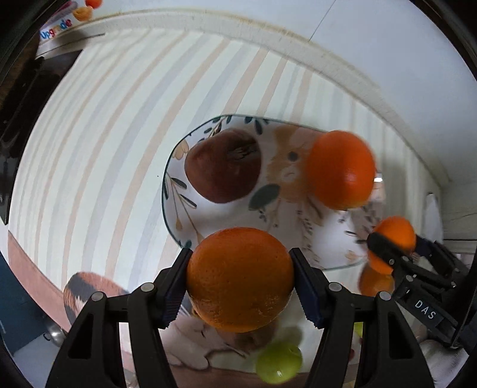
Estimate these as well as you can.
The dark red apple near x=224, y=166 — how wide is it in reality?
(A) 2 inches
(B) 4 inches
A
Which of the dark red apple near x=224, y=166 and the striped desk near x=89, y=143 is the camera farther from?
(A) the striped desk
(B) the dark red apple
A
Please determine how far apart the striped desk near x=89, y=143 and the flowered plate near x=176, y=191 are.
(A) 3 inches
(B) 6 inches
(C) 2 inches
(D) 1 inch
B
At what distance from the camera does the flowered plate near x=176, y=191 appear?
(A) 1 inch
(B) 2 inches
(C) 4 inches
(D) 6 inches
D
